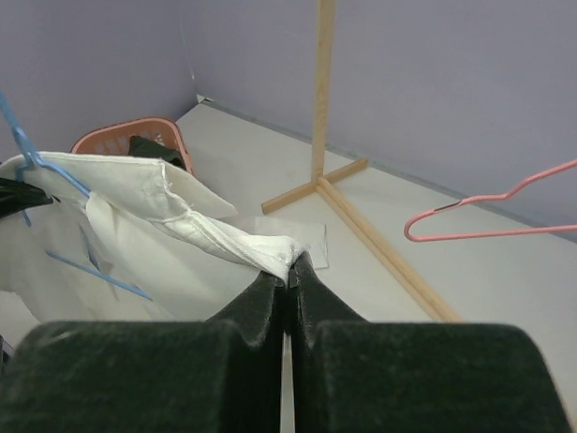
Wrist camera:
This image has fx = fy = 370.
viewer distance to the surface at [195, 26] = 36.1 inches.
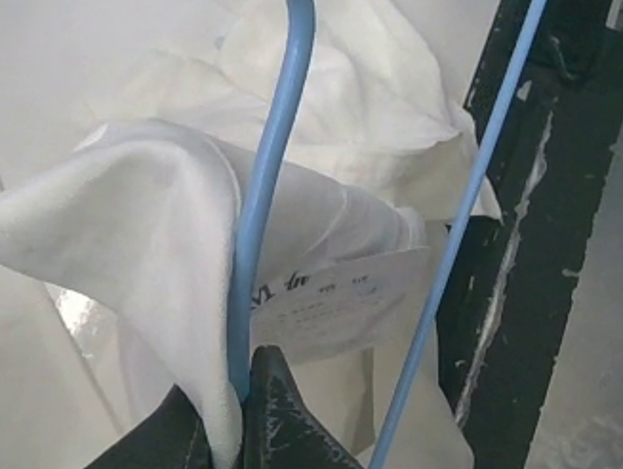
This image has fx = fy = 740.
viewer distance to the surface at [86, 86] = 22.2 inches.
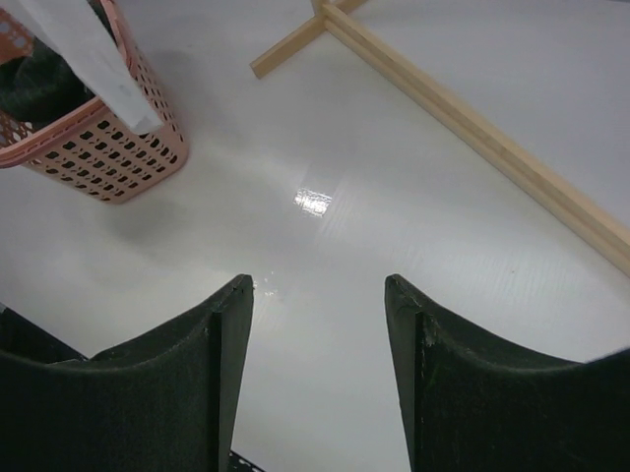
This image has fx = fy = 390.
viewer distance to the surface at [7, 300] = 21.5 inches.
